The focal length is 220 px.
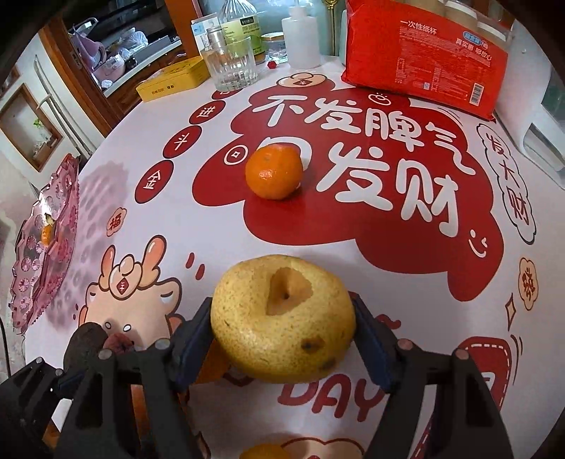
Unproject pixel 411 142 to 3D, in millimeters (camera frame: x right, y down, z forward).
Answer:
(139, -109, 186)

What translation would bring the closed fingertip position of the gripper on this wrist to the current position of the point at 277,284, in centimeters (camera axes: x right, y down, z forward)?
(-0.4, -1.9, -3.5)

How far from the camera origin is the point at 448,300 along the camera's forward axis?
12.3 centimetres

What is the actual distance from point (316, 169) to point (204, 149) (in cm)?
13.2

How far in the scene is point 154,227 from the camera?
184 mm

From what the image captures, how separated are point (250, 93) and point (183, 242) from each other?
24.3 cm

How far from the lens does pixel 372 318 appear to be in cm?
9.0

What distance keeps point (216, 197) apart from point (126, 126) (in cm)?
35.8

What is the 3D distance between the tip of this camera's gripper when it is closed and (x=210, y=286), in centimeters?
6.0

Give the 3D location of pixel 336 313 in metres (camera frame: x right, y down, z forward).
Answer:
(0.022, 0.029, 0.085)

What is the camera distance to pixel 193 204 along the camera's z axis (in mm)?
187

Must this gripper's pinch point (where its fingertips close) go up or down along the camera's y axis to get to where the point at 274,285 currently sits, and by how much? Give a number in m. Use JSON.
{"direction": "up", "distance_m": 0.018}

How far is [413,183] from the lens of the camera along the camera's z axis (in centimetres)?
16.6

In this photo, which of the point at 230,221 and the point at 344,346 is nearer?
the point at 344,346

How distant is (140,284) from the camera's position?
16.1cm

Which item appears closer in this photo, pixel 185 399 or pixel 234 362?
pixel 234 362

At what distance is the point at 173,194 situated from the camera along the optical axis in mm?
197

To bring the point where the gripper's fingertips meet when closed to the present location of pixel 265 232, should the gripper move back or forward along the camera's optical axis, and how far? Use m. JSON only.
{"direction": "forward", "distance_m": 0.036}

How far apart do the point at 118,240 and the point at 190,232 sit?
0.10m

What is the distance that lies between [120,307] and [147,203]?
11.4 cm

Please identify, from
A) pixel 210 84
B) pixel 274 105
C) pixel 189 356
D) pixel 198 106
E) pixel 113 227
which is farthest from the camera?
pixel 210 84

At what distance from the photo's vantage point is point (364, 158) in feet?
0.60

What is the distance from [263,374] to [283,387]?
0.187 feet

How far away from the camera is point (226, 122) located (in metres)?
0.24

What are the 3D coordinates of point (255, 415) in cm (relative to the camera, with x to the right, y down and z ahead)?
(-1.8, 11.6, 11.1)

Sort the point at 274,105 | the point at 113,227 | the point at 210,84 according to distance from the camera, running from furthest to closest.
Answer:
the point at 210,84 → the point at 274,105 → the point at 113,227

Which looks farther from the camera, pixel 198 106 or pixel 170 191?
pixel 198 106
